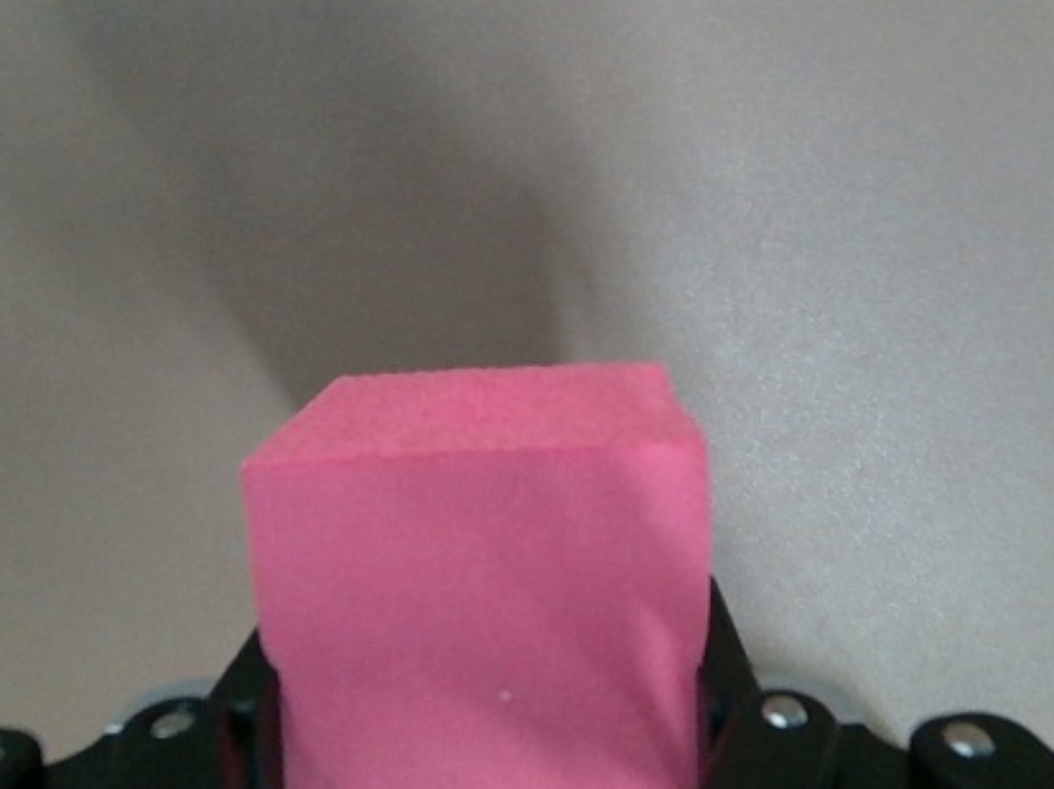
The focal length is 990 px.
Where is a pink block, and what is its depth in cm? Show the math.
Pixel: (479, 543)
Edge pixels: (261, 627), (706, 610)
Apparent size = √((706 − 261)² + (627 − 610)²) = 445 px
True size ≈ 5.6 cm
Depth = focal length × true size ÷ apparent size = 990 × 5.6 ÷ 445 = 12.5 cm
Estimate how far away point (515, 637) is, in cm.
12.1
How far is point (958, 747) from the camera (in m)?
0.104
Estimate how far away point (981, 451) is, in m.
0.244
